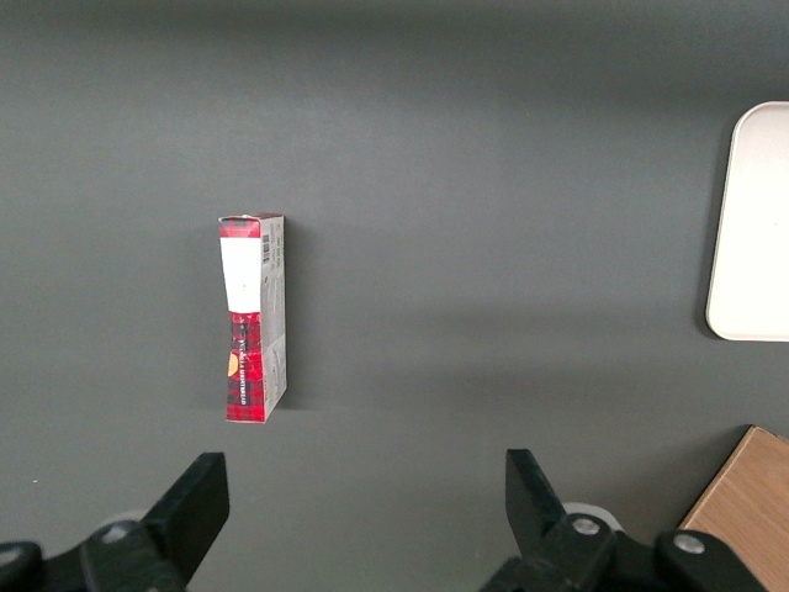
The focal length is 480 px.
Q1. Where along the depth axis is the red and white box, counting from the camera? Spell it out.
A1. Forty-three centimetres.

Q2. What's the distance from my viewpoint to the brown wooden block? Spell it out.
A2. Fifty-five centimetres.

